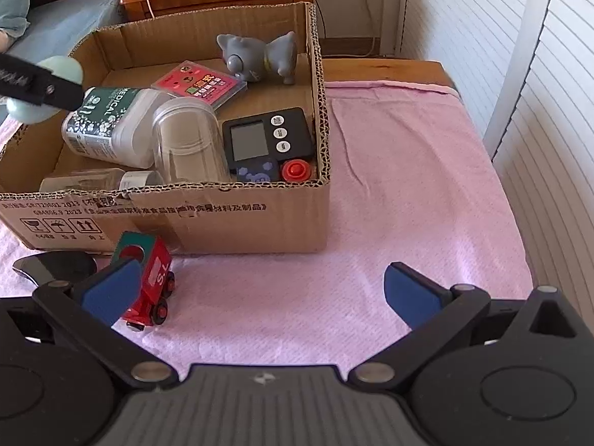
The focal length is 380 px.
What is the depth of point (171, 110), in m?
0.271
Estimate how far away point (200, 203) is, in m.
0.214
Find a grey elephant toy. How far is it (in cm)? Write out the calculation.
Pixel: (250, 59)
Edge pixels: (224, 60), (296, 57)
Size in pixels = √((296 - 224)² + (60 - 57)²) = 72 px
Actual size ≈ 6.7 cm
Distance from the camera = focal length · actual size / size in pixels = 380 · 6.7 / 72 = 35.4 cm
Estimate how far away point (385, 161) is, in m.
0.306
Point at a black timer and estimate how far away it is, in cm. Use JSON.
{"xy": [258, 144], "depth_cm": 29.9}
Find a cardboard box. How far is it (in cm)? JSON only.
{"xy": [235, 217], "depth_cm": 22.3}
